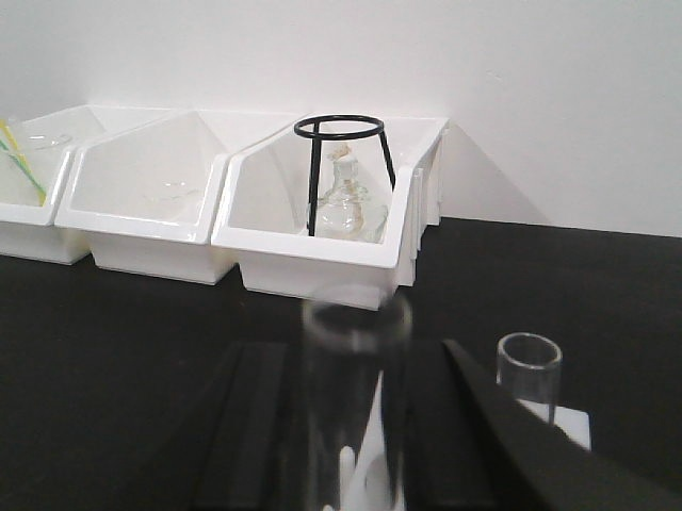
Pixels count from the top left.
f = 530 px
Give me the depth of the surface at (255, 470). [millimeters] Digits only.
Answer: 72
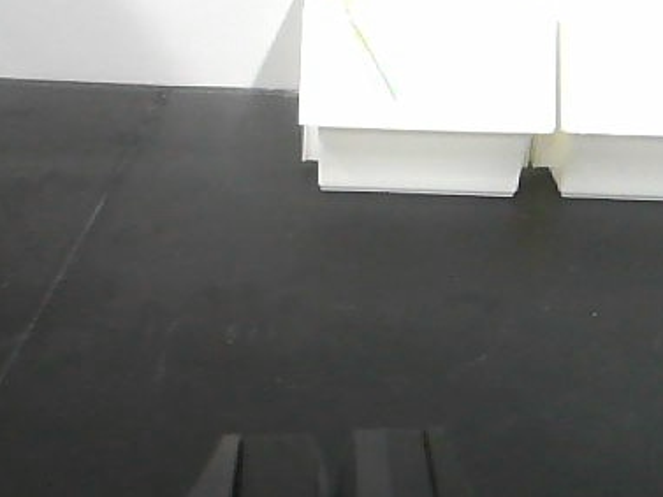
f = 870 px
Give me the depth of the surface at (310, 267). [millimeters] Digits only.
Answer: 480
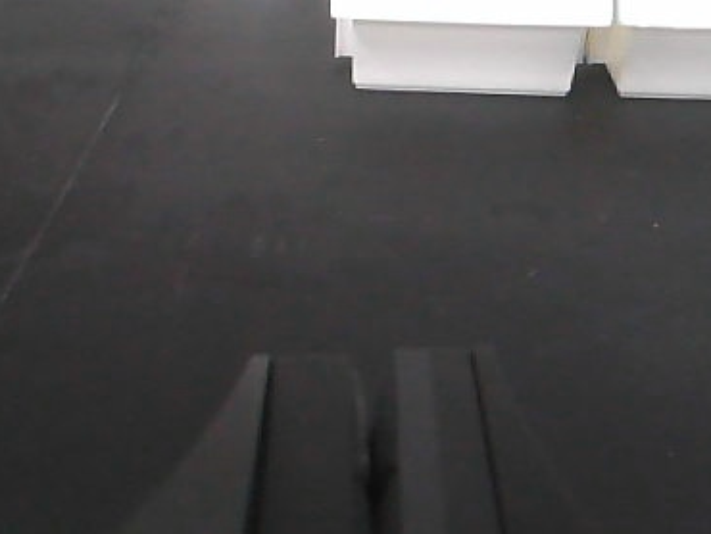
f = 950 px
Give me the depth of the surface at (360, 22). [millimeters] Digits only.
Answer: 524
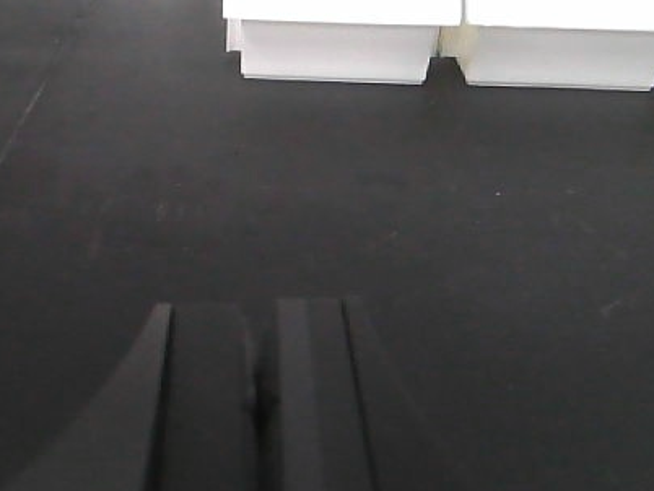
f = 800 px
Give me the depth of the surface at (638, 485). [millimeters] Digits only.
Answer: 307
